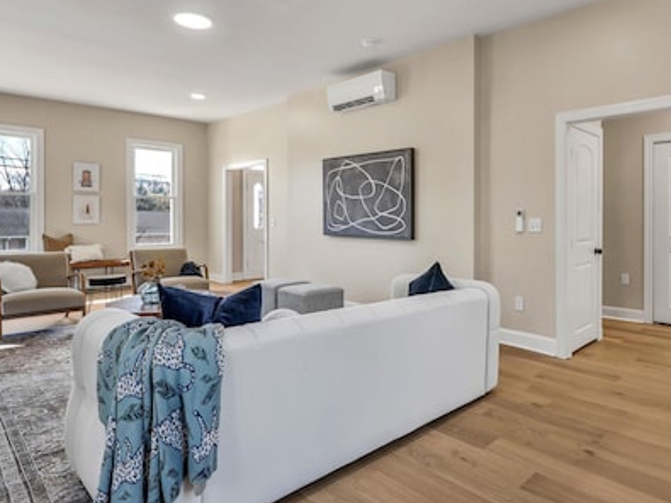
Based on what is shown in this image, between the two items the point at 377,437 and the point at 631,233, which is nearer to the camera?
the point at 377,437

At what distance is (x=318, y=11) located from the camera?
3.56 metres

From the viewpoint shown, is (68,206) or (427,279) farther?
(68,206)

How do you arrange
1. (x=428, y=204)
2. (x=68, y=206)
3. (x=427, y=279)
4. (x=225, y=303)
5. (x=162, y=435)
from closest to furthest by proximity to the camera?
(x=162, y=435) → (x=225, y=303) → (x=427, y=279) → (x=428, y=204) → (x=68, y=206)

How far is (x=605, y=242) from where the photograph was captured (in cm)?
499

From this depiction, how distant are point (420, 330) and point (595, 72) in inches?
96.6

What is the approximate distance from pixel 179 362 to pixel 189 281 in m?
3.83

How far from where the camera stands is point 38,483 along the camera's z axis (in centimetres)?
222

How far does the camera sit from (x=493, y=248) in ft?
13.3

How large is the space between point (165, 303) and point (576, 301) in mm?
3202

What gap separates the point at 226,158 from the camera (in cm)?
783

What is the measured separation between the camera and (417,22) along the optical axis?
3698mm

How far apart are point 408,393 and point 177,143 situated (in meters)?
6.74

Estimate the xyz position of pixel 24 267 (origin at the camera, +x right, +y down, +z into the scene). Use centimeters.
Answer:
(-295, 14, 491)

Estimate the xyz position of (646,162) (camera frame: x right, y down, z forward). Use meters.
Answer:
(3.22, -0.92, 4.58)

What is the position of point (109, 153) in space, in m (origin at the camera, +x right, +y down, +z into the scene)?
(-3.28, -1.46, 7.27)

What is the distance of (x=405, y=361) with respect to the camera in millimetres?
2342

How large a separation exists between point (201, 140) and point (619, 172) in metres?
6.37

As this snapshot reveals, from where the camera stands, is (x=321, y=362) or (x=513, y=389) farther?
(x=513, y=389)

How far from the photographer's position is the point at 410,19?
364 centimetres

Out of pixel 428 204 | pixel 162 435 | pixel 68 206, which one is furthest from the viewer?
pixel 68 206

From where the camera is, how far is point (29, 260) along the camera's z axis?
513 cm

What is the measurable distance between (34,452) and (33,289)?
9.33ft
